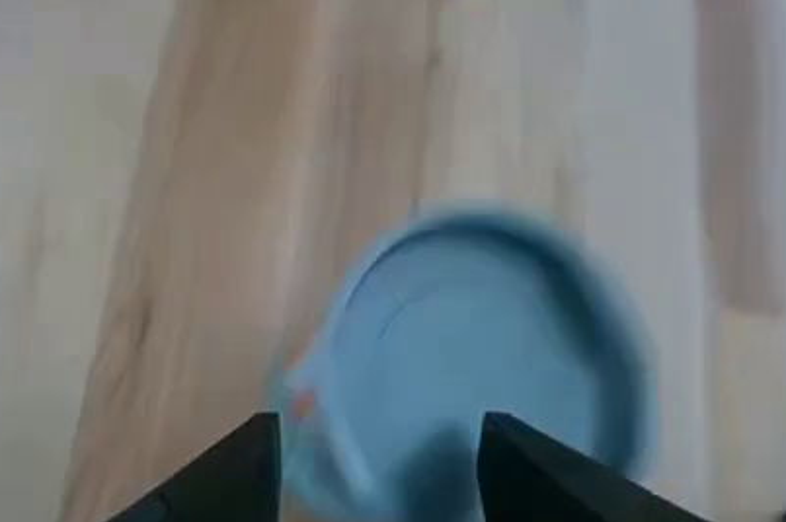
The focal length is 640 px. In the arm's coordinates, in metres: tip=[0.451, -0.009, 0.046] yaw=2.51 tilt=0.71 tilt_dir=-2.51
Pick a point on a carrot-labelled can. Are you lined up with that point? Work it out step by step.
Carrot-labelled can: pixel (490, 372)
Spot straight below the gripper: (383, 444)
Error right in the image: about 0.018 m
Error up in the image: about 0.012 m
Image right, in the arm's axes = (cos(yaw), sin(yaw)) = (cos(2.51), sin(2.51)) = (-0.807, 0.590)
Image up, in the arm's axes = (-sin(yaw), cos(yaw)) = (-0.590, -0.807)
Move = error right * image right + error up * image up = 0.018 * (-0.807, 0.590) + 0.012 * (-0.590, -0.807) = (-0.022, 0.001) m
Target = tip + move = (0.451, -0.009) + (-0.022, 0.001) = (0.429, -0.008) m
Length of the move = sqrt((-0.022)^2 + 0.001^2) = 0.022 m
Lined up (within 0.02 m)? 0.022 >= 0.02, so no
